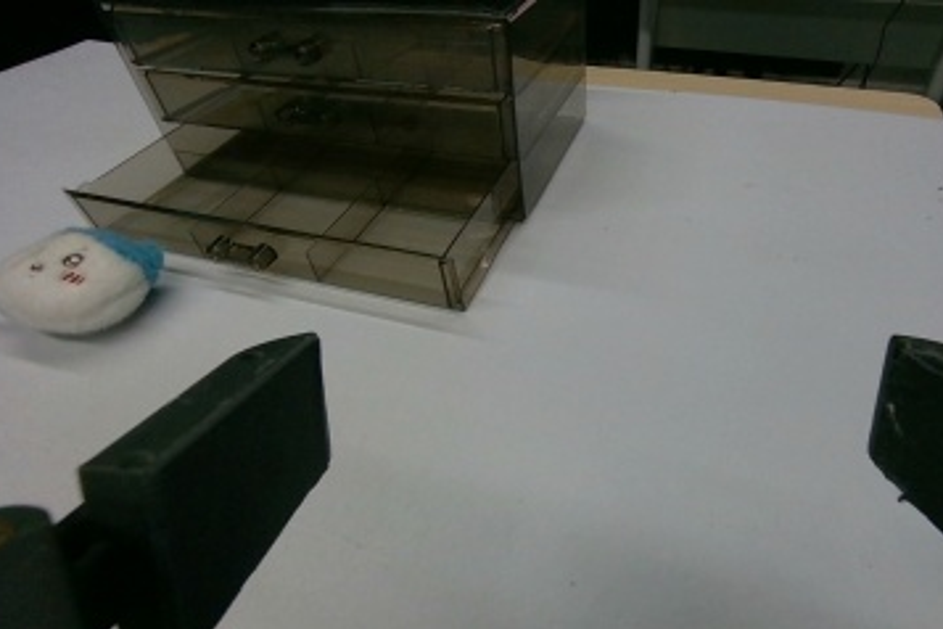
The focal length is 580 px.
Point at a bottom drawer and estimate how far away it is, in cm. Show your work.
Location: (363, 218)
Endpoints: (83, 187), (503, 238)
Size in the image = sqrt((503 - 83)**2 + (238 - 187)**2) = 423 px
Real size ~ 23.0 cm
Distance = focal length * real size / size in the image = 580 * 23.0 / 423 = 31.5 cm
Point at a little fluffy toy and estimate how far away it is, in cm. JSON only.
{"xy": [75, 284], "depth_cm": 24.1}
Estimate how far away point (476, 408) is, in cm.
22.4
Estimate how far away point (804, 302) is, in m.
0.259
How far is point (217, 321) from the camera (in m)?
0.267
